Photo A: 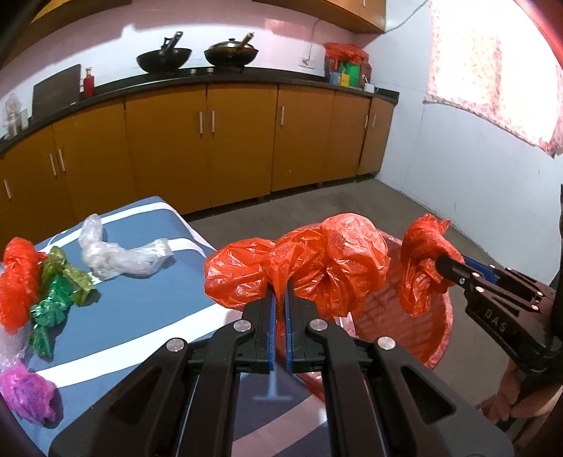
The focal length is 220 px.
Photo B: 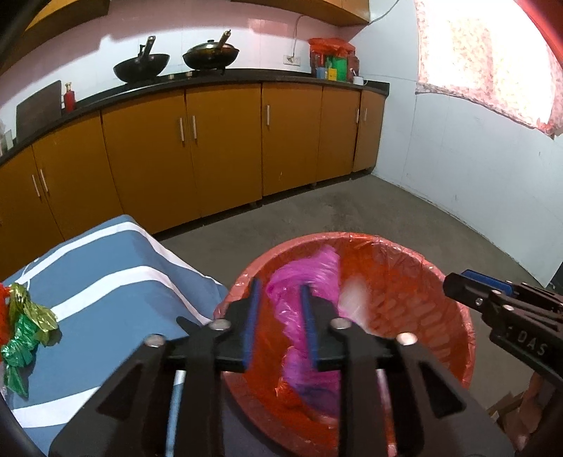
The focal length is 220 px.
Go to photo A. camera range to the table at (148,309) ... 18.9 cm
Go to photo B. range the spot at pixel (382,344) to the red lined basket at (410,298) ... 24.4 cm
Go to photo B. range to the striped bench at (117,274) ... 20.2 cm
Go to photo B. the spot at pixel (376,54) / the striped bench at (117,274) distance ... 208.2 cm
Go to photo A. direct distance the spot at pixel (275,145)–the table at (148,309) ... 109.5 cm
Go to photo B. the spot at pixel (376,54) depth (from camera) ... 123.5 cm
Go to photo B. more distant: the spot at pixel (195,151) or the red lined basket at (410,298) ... The spot at pixel (195,151)
